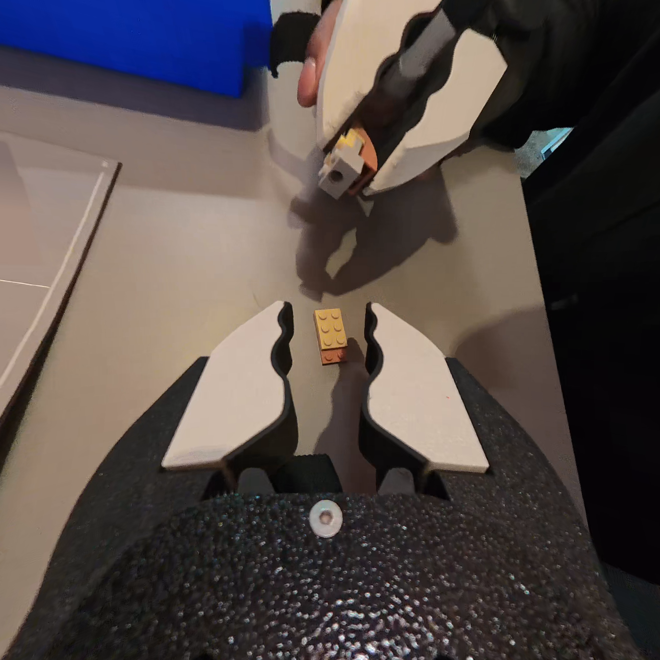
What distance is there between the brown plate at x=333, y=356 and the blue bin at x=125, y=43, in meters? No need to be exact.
Roughly 0.23 m in a straight line.
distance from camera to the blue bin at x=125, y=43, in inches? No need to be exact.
Close to 7 in.
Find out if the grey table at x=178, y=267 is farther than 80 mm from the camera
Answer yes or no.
yes
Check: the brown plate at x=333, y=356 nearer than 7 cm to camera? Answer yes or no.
no
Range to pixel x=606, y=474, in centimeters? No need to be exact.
Around 18 cm.
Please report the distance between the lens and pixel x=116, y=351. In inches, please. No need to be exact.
The depth is 5 in.
